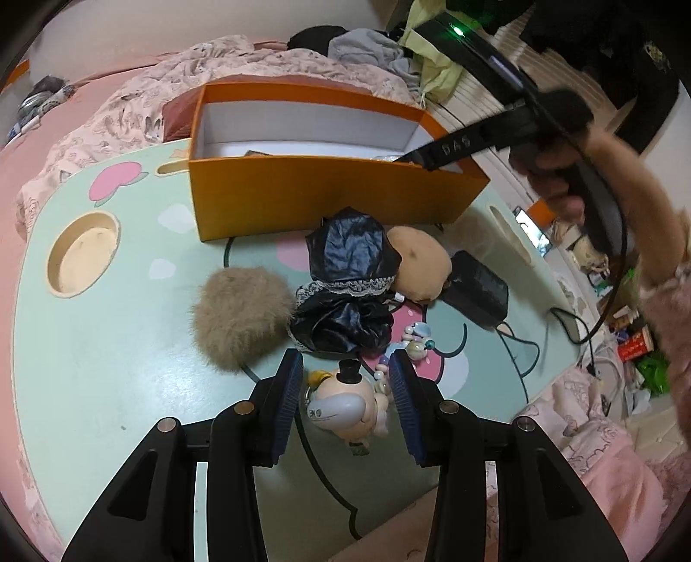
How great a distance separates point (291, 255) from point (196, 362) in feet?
0.298

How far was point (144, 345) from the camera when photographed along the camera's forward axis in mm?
115

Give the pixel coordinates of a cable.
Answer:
(604, 312)

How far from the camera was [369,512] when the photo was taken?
10.7 cm

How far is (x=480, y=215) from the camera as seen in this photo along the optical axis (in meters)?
0.287

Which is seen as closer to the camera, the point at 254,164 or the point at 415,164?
the point at 254,164

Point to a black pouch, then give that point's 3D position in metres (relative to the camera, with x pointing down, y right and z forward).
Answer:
(476, 290), at (0.001, 0.095, 0.174)

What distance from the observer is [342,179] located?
15.1 cm

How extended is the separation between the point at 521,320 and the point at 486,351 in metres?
0.073

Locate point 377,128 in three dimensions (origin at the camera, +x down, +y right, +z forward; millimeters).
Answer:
(-179, 37, 255)

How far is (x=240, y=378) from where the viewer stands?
127 millimetres

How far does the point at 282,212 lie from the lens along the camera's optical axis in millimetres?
162

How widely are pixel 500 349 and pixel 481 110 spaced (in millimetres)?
901

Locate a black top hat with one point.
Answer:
(349,372)

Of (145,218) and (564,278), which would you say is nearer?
(145,218)

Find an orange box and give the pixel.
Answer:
(302, 194)

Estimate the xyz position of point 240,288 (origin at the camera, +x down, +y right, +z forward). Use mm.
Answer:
(-1, -48, 119)

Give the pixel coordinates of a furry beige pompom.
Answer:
(242, 316)

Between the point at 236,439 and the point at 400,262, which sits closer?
the point at 236,439

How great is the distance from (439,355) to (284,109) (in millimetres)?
243

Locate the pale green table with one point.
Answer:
(107, 345)

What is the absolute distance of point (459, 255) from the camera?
198 millimetres

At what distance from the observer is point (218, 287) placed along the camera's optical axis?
0.383 ft
